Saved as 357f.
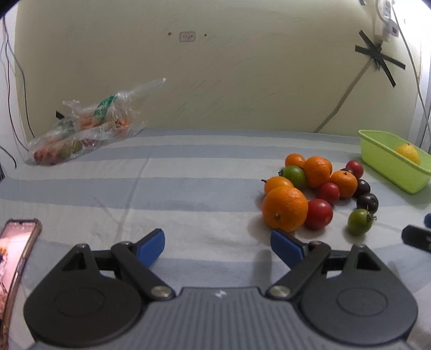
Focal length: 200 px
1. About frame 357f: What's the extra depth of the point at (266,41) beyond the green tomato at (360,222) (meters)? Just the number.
0.189
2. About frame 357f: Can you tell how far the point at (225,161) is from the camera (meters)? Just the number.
0.291
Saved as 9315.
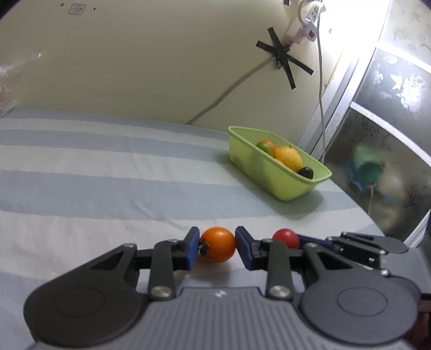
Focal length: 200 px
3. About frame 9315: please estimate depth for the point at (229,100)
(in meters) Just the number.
0.471
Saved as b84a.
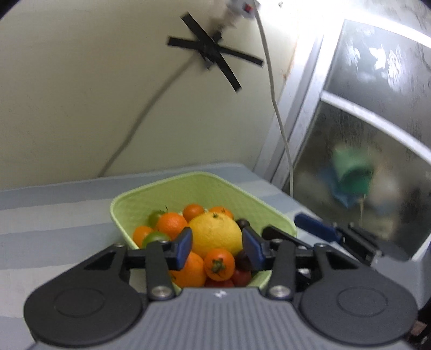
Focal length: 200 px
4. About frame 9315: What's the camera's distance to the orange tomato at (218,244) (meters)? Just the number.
0.143
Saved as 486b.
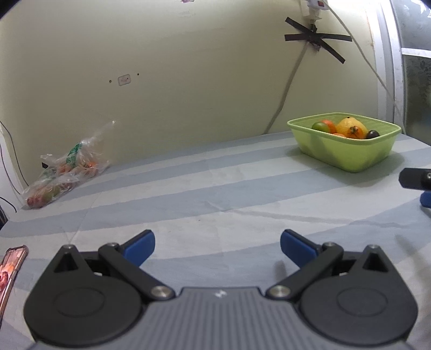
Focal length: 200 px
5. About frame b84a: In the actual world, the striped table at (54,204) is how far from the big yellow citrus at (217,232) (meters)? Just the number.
0.245
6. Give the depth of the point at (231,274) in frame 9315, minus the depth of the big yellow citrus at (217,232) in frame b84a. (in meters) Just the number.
-0.030
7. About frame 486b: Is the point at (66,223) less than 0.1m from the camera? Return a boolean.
False
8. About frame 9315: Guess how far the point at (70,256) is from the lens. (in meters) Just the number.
0.108
